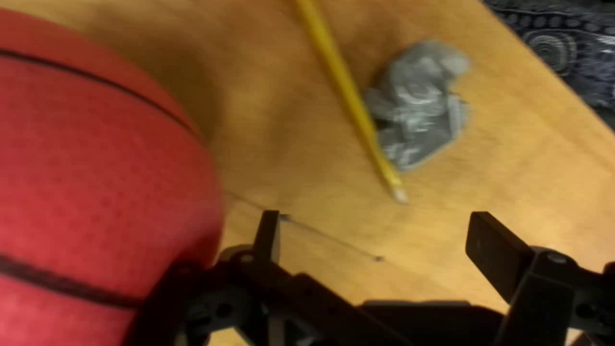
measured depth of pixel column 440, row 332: 0.08 m
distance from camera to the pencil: 0.16 m
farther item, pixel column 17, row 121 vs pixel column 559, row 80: pixel column 559, row 80
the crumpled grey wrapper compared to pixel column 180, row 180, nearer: pixel column 180, row 180
